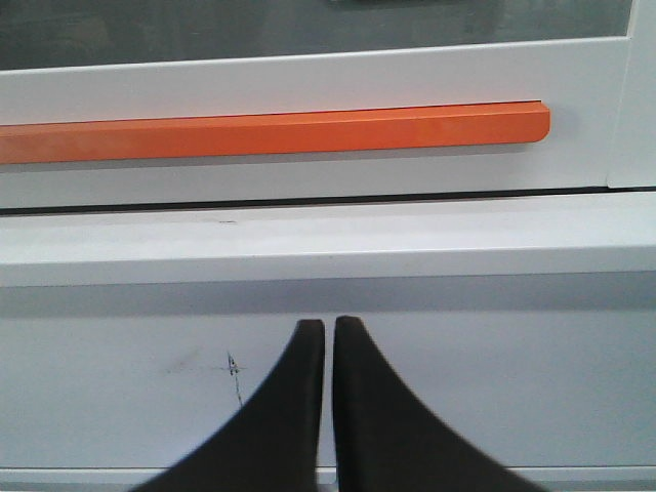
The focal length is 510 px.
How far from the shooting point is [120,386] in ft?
1.303

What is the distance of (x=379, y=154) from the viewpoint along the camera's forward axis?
0.356m

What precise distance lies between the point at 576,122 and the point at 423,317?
172 mm

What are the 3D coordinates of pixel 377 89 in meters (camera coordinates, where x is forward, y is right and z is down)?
(0.344, 0.032, -0.096)

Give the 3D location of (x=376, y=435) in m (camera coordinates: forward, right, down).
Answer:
(0.070, 0.006, 0.028)

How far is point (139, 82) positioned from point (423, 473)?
343 mm

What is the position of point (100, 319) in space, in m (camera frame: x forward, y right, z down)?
(0.370, -0.167, 0.065)

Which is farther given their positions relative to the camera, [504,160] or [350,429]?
[504,160]

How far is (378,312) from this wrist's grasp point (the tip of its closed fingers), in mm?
249

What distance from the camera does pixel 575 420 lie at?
40.3cm

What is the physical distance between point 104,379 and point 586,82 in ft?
1.347

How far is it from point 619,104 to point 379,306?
213mm

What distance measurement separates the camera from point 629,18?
0.321m

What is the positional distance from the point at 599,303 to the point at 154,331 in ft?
1.046

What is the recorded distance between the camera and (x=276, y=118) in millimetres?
346

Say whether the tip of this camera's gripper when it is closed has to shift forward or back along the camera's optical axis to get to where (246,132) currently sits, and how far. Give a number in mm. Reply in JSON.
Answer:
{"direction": "forward", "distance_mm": 216}

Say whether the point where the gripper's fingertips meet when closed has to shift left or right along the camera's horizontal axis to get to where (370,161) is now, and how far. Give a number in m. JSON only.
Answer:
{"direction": "right", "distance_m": 0.029}

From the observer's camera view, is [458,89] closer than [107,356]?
Yes

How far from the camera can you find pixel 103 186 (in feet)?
1.233

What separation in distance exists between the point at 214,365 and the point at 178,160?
0.157 metres

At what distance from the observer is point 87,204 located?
0.387 m

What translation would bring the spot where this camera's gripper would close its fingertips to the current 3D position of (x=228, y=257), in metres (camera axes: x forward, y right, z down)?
(0.214, -0.068, -0.012)

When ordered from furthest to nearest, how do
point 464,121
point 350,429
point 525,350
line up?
point 525,350 → point 464,121 → point 350,429

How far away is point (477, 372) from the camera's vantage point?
0.385 meters

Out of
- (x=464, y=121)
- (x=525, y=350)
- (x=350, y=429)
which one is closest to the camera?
(x=350, y=429)

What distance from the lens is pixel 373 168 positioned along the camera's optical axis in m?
0.366

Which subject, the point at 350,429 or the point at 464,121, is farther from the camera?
the point at 464,121
